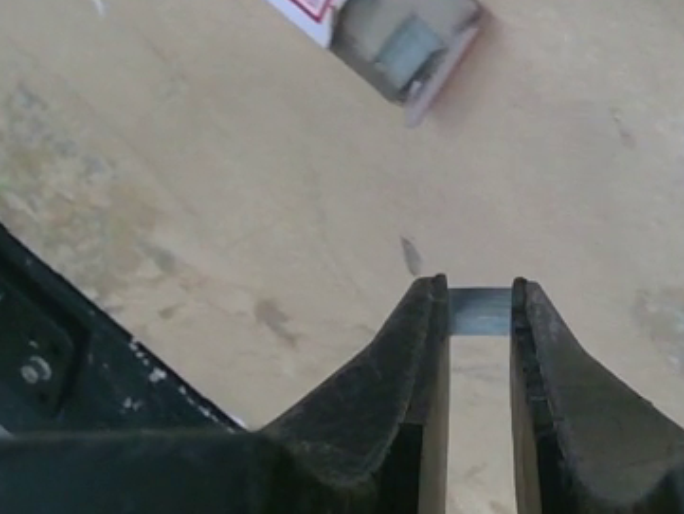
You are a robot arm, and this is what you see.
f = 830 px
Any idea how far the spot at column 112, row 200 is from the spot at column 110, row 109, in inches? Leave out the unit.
1.7

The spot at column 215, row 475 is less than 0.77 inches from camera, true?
No.

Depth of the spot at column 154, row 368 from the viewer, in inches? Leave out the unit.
15.6

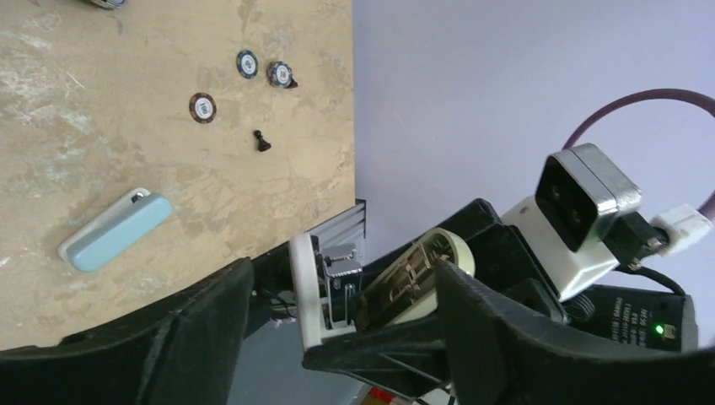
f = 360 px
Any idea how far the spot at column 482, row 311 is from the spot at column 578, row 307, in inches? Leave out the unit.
7.1

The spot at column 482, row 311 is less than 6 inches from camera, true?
Yes.

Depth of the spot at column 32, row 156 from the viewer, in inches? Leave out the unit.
13.0

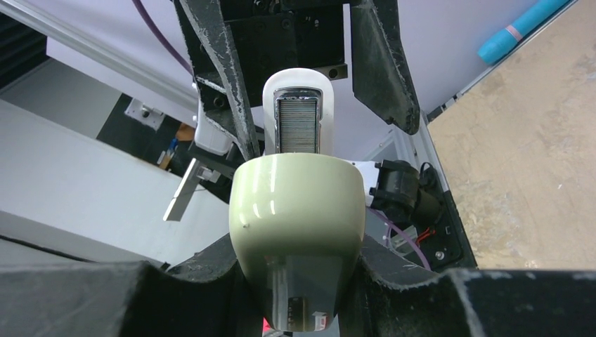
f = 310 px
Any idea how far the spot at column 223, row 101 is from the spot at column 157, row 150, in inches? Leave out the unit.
42.7

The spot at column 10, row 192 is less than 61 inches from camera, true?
No.

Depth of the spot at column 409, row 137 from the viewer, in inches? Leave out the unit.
28.5

